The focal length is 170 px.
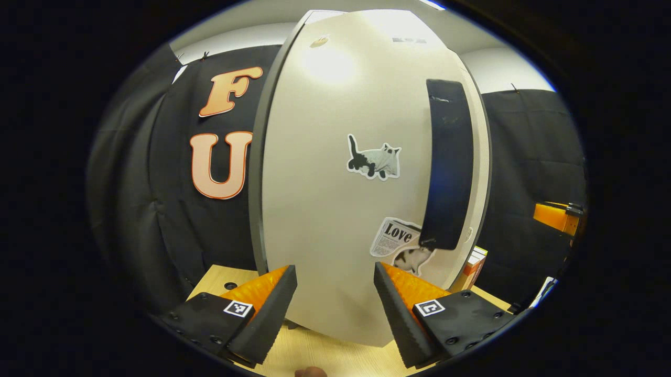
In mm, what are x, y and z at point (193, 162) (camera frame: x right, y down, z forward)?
(-554, -129, 475)

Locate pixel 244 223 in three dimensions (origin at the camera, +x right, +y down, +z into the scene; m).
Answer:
(-0.352, 0.140, 0.571)

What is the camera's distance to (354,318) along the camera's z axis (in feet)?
0.972

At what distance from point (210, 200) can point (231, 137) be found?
0.287 metres

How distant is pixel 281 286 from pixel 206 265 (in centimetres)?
78.7

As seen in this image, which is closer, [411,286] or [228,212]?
[411,286]

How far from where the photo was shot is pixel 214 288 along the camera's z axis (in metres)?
0.408

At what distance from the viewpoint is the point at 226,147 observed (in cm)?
52.3

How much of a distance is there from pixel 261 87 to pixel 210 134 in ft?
0.980

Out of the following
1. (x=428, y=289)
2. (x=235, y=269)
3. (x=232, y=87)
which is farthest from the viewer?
(x=235, y=269)

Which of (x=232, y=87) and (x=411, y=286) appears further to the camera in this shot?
(x=232, y=87)

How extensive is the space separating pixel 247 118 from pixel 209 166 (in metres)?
0.255

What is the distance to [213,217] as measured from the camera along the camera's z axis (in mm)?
529

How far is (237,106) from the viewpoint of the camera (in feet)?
1.654

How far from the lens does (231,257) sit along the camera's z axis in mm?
575

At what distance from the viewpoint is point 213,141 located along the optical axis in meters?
0.495

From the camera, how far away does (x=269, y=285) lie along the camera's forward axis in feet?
0.327

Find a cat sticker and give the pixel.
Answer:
[375, 159]
